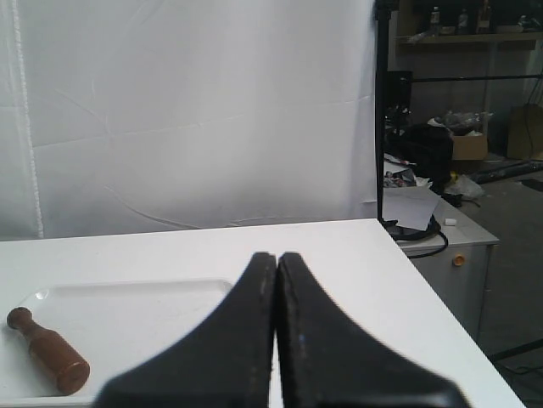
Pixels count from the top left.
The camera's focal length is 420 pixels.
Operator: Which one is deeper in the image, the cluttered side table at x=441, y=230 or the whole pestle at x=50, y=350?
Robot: cluttered side table
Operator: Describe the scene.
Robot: A dark gripper reaches over a white table where a brown, pestle-like wooden object lies at the left on a white tray. A white sheet hangs behind the table. To the right, a cluttered grey cabinet and a shelf with bottles are visible in the background.
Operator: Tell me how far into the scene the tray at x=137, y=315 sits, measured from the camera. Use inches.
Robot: 19.8
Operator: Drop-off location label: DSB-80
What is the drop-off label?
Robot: DSB-80
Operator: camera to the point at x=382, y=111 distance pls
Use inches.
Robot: 29.7
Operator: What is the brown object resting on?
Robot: The brown object is resting on a white tray.
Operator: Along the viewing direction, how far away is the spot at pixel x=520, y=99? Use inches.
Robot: 129.1
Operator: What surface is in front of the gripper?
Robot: A white tabletop
